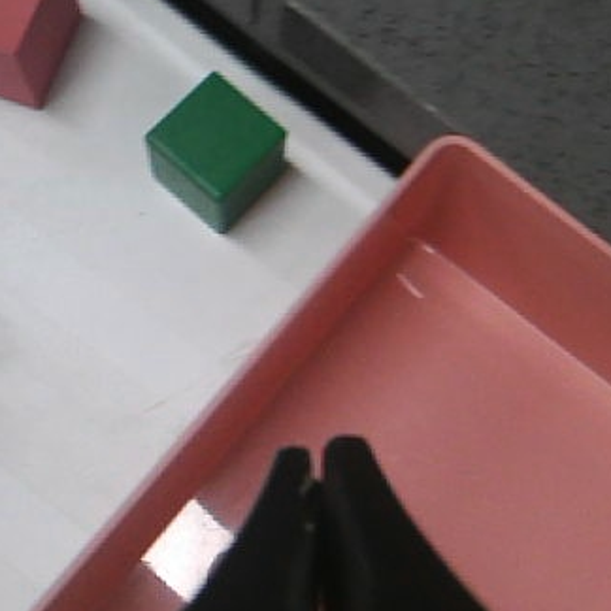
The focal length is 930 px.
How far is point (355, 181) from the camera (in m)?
0.487
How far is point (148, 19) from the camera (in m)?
0.503
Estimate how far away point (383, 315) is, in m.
0.460
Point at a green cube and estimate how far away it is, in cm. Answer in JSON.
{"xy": [214, 149], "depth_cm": 43.1}
